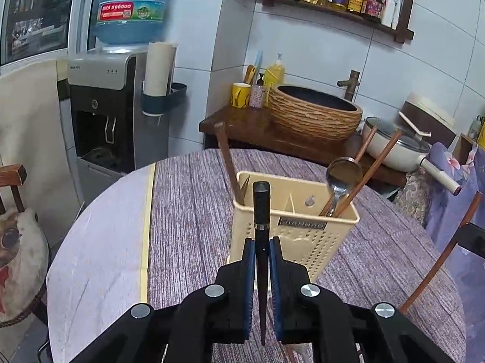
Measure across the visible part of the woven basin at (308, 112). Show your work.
Real span ≈ 33.9 cm
Edges: (268, 102), (357, 126)
Span in the image = sqrt((357 - 268)^2 + (126 - 102)^2) = 92 px
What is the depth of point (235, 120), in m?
0.90
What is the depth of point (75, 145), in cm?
74.3
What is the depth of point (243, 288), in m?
0.08
